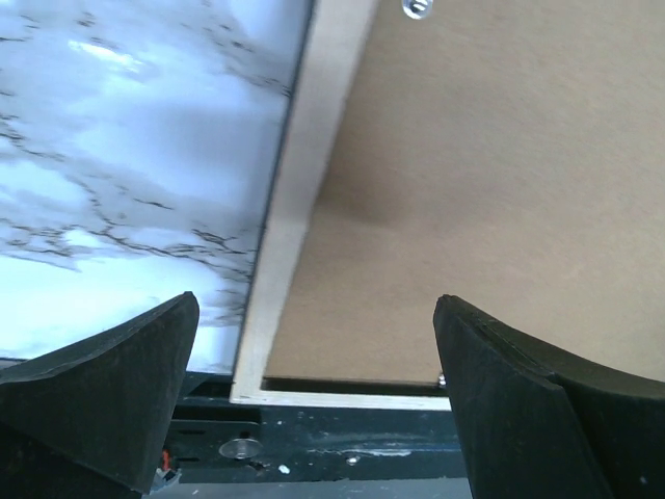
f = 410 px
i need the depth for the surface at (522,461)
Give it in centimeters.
~8.2 cm
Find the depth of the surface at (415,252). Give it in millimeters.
~199 mm
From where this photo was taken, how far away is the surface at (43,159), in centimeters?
~14.6 cm
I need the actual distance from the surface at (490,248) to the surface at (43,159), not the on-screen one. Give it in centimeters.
~19.6 cm
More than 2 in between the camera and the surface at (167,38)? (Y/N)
Y
